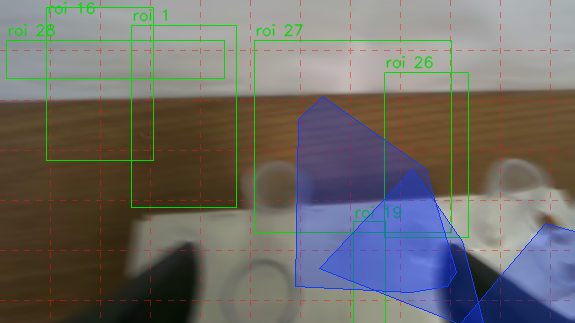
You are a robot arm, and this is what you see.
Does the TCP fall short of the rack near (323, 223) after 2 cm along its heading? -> yes
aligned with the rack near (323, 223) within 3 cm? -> yes
